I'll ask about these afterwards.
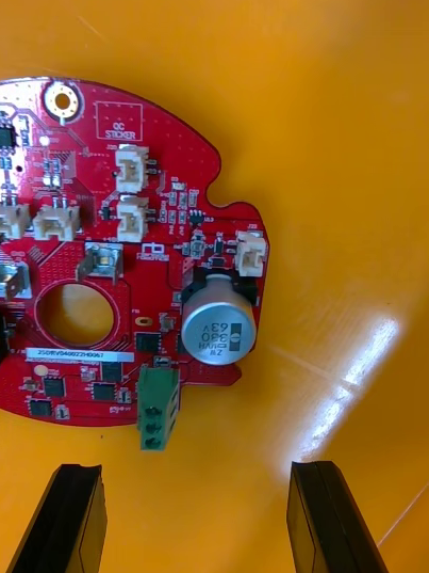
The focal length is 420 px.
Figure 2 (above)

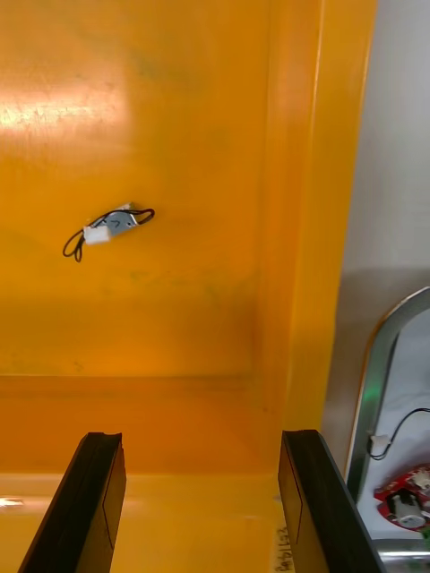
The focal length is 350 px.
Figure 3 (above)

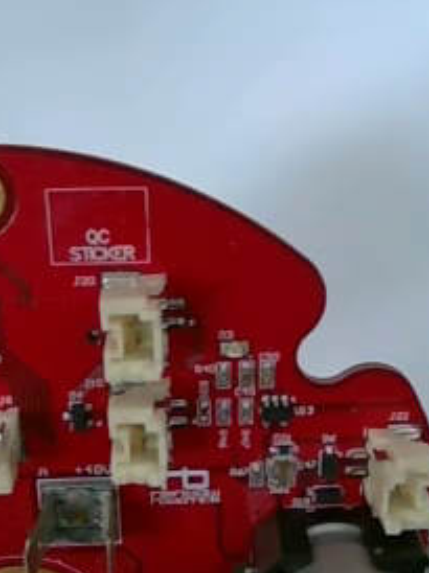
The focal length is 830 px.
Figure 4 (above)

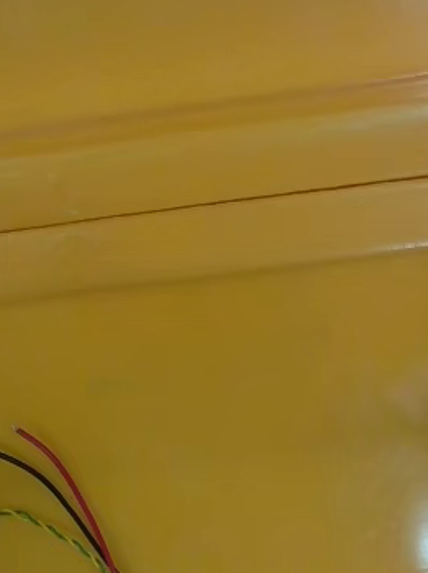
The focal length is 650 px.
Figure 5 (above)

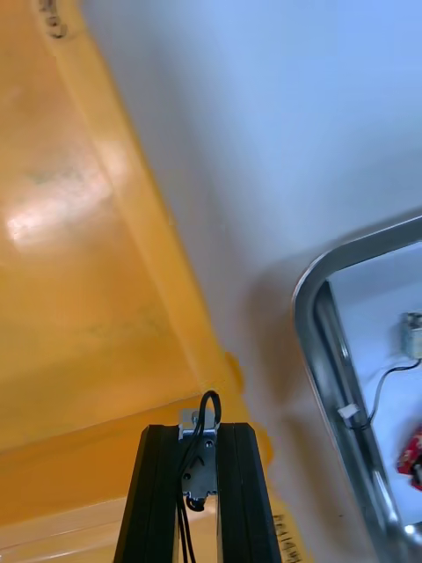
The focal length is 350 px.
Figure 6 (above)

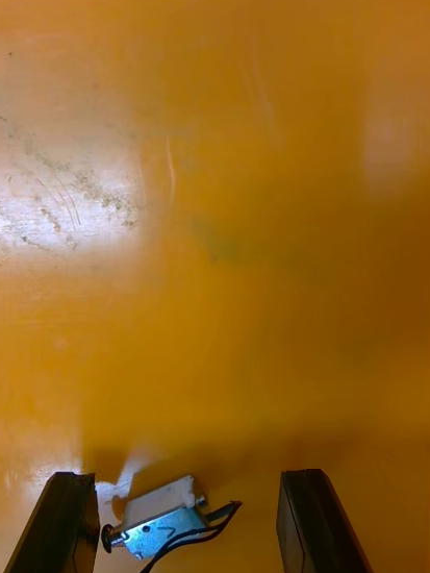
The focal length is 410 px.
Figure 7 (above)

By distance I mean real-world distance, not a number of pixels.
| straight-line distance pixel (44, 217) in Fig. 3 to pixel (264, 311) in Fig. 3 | 126 mm |
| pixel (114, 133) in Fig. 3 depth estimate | 166 mm |
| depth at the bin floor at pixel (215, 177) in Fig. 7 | 94 mm |
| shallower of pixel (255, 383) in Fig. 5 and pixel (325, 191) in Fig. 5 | pixel (325, 191) in Fig. 5 |
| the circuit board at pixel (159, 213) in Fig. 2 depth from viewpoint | 93 mm |
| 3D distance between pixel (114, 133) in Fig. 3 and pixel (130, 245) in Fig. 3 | 55 mm |
